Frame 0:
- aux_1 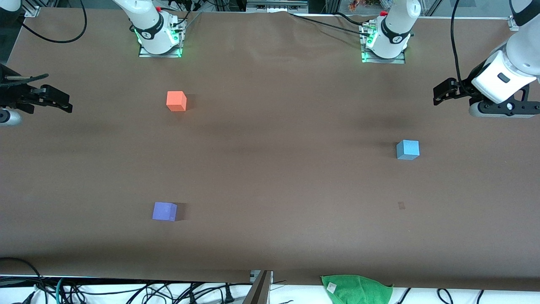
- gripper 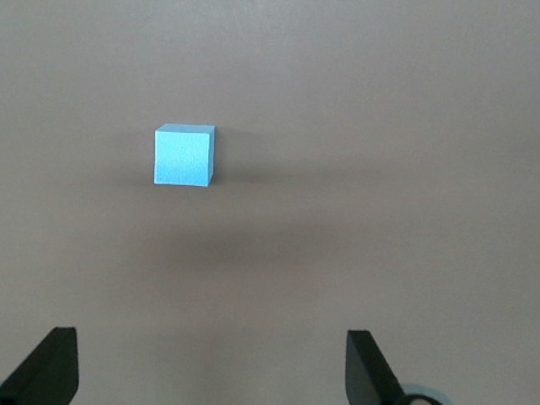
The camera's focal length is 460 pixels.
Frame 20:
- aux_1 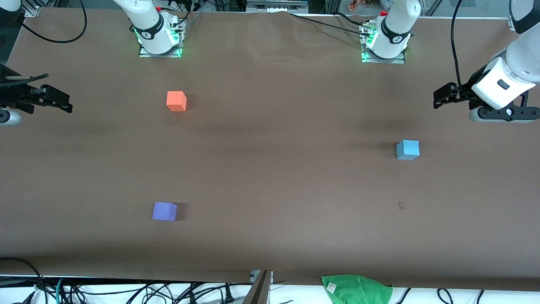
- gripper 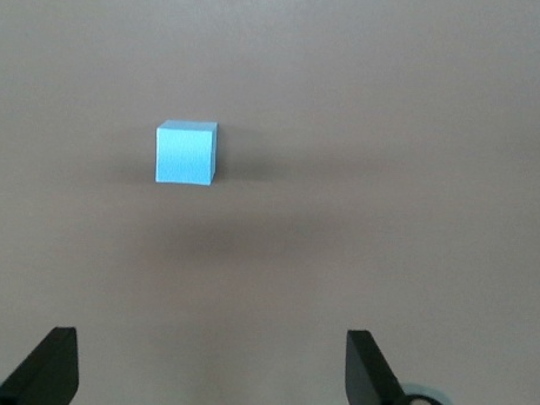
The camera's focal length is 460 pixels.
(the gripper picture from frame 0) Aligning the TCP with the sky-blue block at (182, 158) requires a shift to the left.
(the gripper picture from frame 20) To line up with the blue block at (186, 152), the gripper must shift left.
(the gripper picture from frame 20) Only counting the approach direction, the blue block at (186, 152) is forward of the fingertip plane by 31.5 centimetres.
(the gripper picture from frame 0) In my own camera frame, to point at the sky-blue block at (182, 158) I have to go up.
